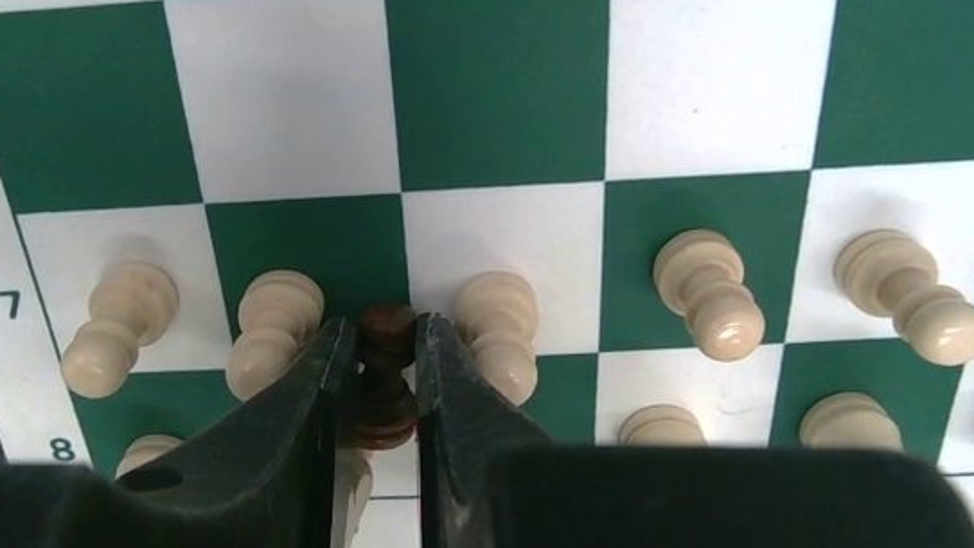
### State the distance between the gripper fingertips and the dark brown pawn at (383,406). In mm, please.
13 mm

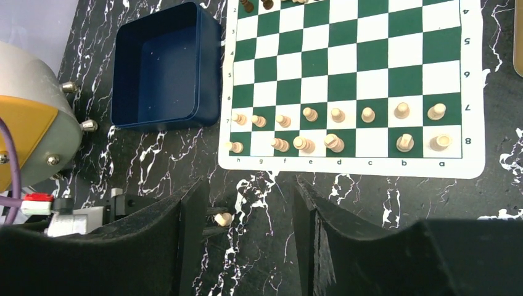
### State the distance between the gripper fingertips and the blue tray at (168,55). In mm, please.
422 mm

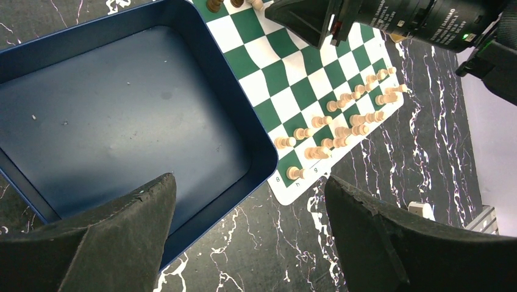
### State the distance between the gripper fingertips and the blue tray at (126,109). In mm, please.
162 mm

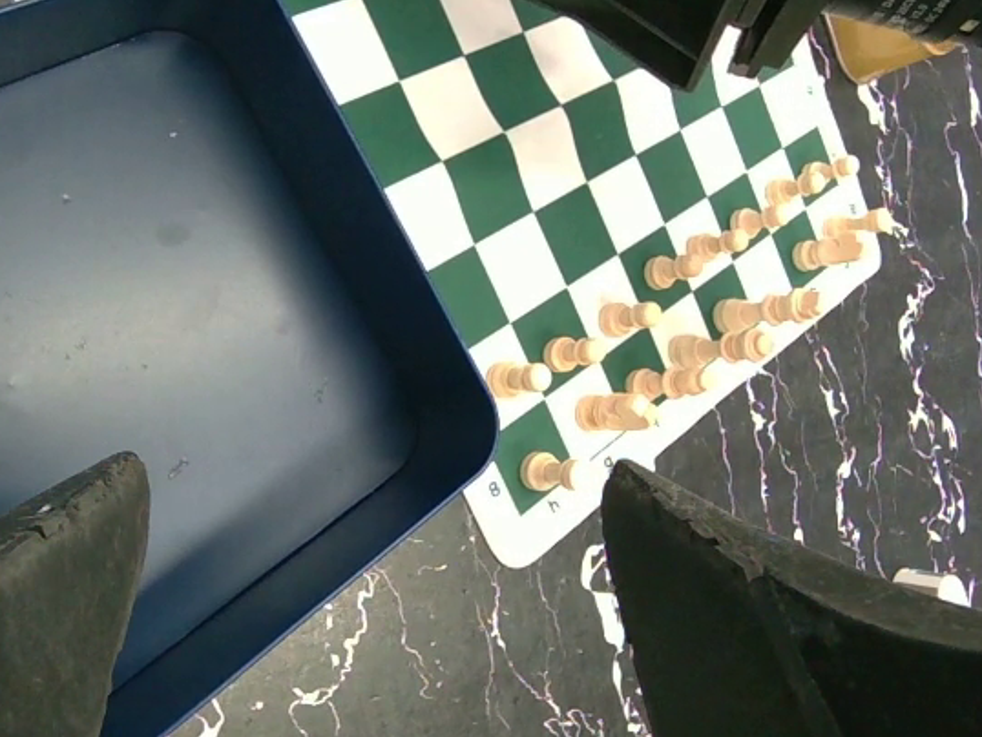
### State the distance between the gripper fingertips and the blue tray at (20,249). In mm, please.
163 mm

